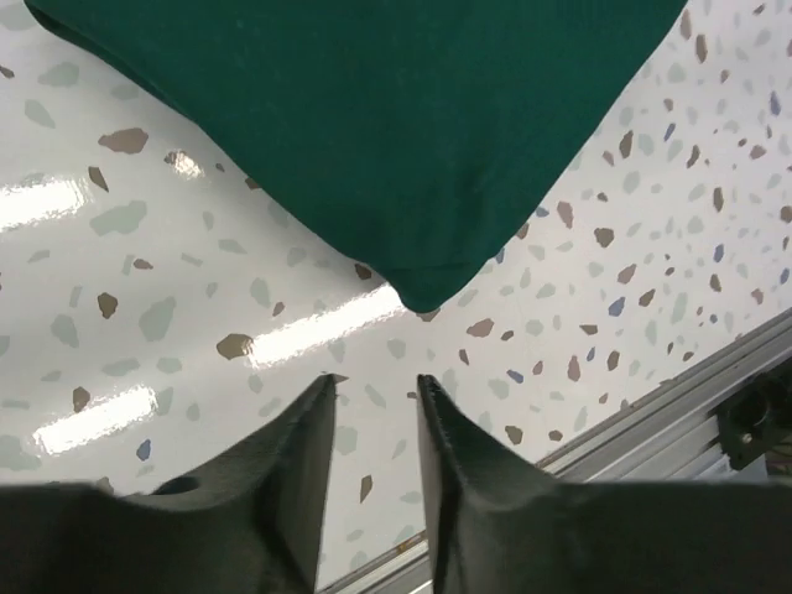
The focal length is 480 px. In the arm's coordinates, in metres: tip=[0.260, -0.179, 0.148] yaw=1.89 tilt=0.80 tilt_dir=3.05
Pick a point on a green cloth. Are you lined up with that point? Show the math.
Green cloth: at (411, 126)
Where the gripper would land if it went straight down: (296, 316)
Offset right in the picture ≈ 0.044 m
Offset up in the picture ≈ 0.095 m
Picture right, in the arm's axes = (cos(yaw), sin(yaw)) = (cos(1.89), sin(1.89)) = (-0.314, 0.949)
Picture up, in the arm's axes = (-sin(yaw), cos(yaw)) = (-0.949, -0.314)
Move = offset right × picture right + offset up × picture up = 0.044 × (-0.314, 0.949) + 0.095 × (-0.949, -0.314) = (-0.104, 0.012) m
New position = tip + move = (0.260, -0.179) + (-0.104, 0.012) = (0.156, -0.167) m
Length of the move = √((-0.104)² + 0.012²) = 0.105 m
Lined up (within 0.02 m)? 0.105 ≥ 0.02, so no
